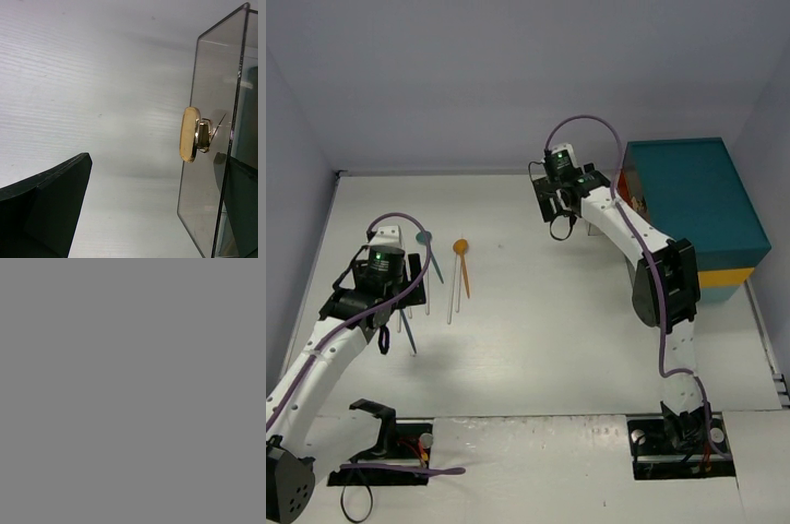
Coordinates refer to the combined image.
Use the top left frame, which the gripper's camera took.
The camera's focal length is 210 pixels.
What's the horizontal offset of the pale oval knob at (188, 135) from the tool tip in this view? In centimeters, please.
Right: 2.5 cm
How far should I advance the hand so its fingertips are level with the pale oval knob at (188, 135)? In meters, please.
0.009 m
